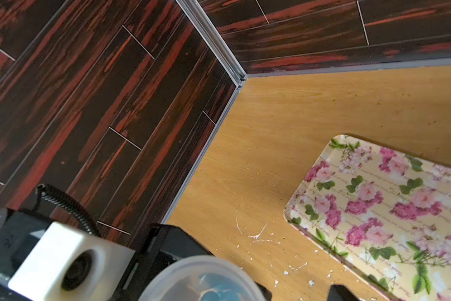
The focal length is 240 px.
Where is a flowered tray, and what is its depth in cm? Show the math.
Pixel: (422, 227)
Edges: (368, 280), (437, 164)
Size in the image = sqrt((437 - 368)**2 + (280 - 164)**2) = 135 px
True size ~ 21.0 cm
Distance = focal length * true size / size in the image = 240 * 21.0 / 135 = 37.3 cm
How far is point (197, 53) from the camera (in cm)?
80.1
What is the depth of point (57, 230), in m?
0.115
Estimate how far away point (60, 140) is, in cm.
59.1
